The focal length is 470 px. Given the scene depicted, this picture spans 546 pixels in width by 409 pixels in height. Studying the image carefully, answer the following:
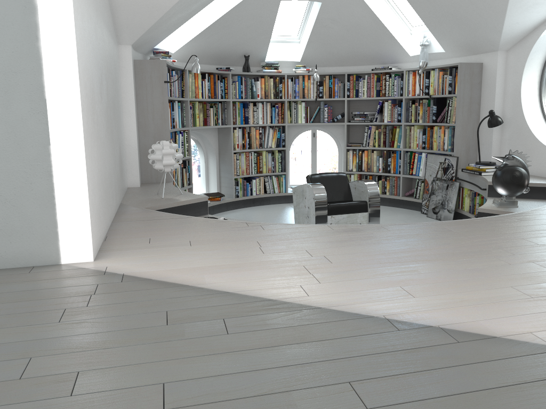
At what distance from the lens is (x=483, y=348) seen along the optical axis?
1.57 meters

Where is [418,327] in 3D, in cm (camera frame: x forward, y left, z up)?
(173, -53, -50)

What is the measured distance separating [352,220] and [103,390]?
168 inches

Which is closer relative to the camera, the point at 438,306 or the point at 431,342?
the point at 431,342

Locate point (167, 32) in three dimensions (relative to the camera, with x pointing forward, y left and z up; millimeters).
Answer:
(5449, 1214, 1819)

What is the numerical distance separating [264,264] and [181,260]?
0.46m

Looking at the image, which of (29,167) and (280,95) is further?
(280,95)

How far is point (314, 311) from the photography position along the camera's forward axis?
1882mm

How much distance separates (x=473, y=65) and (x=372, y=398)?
225 inches

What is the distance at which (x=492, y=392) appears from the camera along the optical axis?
4.35 ft

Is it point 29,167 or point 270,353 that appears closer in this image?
point 270,353

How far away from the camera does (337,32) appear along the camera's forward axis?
6.89 metres

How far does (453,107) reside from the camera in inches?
244

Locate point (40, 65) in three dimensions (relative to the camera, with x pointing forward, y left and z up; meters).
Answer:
(2.35, 1.16, 0.62)

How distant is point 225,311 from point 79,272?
92cm

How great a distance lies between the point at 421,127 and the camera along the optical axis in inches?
273

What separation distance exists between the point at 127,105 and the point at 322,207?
2.35 metres

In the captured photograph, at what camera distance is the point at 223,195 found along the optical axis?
23.1 ft

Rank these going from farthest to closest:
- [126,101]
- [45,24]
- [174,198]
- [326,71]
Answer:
[326,71] > [126,101] > [174,198] > [45,24]

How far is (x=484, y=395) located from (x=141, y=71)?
4745 mm

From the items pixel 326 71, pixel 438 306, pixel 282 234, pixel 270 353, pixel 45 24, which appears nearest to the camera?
pixel 270 353

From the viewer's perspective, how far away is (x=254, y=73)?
280 inches

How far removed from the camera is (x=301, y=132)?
7943mm
